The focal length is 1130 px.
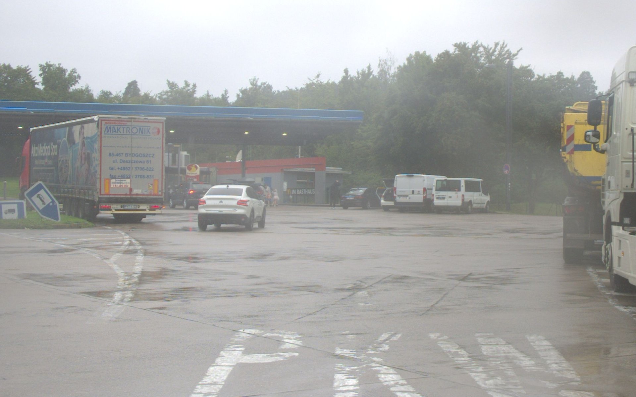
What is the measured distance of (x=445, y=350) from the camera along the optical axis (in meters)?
10.4

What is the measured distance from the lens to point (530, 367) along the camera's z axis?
9.37 m

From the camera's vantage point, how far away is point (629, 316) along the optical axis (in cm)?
1241

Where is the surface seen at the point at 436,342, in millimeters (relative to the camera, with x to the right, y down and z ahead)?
(1157, 1408, 10872)

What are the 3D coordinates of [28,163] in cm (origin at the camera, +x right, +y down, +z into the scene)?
(-823, -88, 3250)

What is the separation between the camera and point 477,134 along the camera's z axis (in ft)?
229

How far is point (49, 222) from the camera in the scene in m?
37.9

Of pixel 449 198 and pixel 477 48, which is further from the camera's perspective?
pixel 477 48

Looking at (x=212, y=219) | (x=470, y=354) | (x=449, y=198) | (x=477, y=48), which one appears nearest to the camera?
(x=470, y=354)

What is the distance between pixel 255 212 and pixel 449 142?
3803 centimetres

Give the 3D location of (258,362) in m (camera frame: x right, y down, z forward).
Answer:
(-0.48, 1.40, 9.49)

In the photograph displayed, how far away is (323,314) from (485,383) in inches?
170

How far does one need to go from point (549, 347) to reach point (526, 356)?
0.73 meters

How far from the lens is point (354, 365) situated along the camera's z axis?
914cm

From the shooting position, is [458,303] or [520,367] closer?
[520,367]

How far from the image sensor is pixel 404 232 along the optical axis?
114ft

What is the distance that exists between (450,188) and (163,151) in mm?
23790

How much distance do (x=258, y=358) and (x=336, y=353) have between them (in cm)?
72

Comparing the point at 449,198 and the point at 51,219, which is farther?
the point at 449,198

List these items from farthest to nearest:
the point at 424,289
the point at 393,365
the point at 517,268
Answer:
the point at 517,268 > the point at 424,289 > the point at 393,365

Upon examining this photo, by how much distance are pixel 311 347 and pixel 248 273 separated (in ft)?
84.0

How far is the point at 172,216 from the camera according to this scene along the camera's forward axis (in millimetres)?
42591

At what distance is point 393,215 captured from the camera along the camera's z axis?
67.7 m
